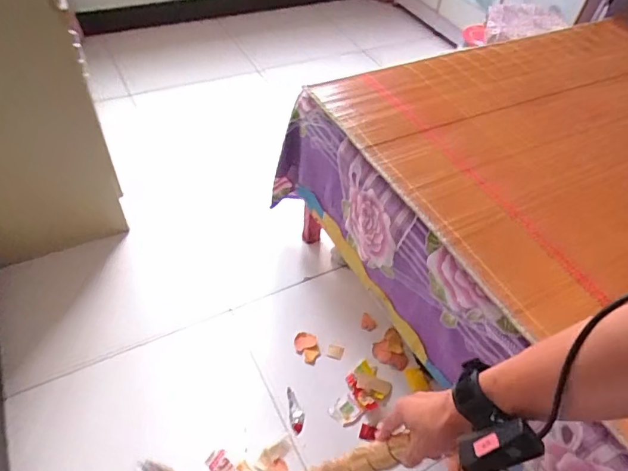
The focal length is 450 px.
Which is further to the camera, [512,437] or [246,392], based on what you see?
[246,392]

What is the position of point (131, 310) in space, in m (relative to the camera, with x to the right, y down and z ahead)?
(-0.626, 0.256, 1.558)

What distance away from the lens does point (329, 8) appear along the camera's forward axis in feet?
6.870

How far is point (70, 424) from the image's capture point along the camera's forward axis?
109.1 cm

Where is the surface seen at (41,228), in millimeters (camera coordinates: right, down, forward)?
(-796, -22, 1327)

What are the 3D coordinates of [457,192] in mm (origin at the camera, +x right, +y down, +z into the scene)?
(290, -88, 921)

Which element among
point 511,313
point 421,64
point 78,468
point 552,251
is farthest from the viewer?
point 421,64

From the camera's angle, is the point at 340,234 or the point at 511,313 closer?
the point at 511,313

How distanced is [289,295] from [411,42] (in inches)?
78.49

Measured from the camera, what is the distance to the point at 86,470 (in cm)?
105.5

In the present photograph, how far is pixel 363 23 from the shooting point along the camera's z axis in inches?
96.82

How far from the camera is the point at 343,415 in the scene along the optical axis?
1157 millimetres

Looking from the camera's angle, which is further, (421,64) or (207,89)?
(207,89)

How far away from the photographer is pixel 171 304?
1602 millimetres

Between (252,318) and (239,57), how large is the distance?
1.507 m

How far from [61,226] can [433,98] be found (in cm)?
112.4

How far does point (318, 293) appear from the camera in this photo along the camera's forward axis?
4.506 ft

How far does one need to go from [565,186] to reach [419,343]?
466 mm

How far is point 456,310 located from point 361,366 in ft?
1.532

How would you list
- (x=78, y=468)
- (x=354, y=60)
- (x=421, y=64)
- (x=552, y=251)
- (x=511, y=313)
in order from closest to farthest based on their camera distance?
(x=511, y=313) → (x=552, y=251) → (x=78, y=468) → (x=421, y=64) → (x=354, y=60)

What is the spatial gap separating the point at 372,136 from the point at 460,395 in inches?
26.68

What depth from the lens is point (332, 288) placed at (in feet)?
4.579

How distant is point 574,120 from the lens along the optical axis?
117.7cm
